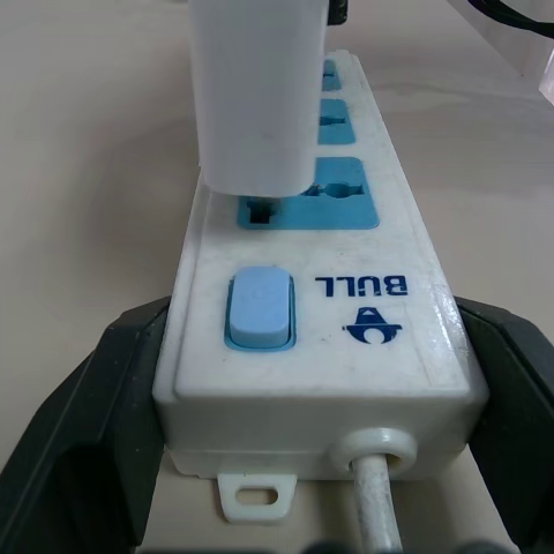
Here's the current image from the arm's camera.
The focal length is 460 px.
<question>Give the 3D coordinates of the white charger relative to the camera origin, in cm, with the axis convention x right, y down, z forward.</question>
<answer>(-0.1, -2.7, 6.7)</answer>
<question>Camera-frame coordinates of the blue switch (x right, y down, z forward), in cm?</question>
<answer>(0.0, 0.5, 8.2)</answer>
